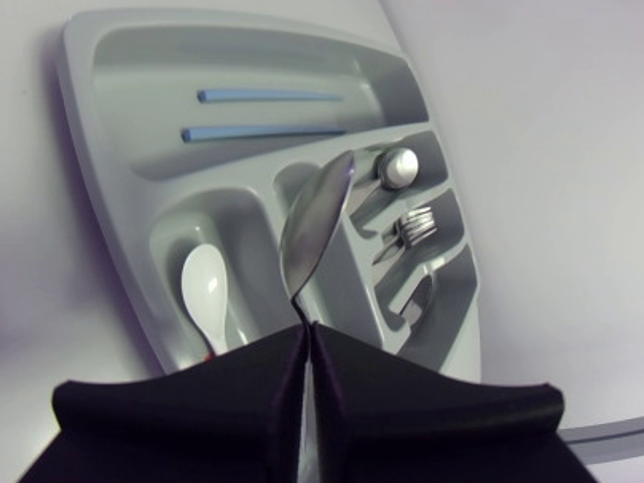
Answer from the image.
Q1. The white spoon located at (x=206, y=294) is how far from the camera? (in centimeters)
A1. 17.0 cm

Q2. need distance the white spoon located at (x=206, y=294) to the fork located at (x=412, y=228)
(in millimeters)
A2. 251 mm

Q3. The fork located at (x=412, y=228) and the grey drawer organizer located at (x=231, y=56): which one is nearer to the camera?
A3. The grey drawer organizer

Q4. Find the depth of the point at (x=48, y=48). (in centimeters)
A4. 11.5 cm

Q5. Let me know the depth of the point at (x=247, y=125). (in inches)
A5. 8.6 in

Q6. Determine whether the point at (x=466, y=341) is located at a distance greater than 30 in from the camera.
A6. No

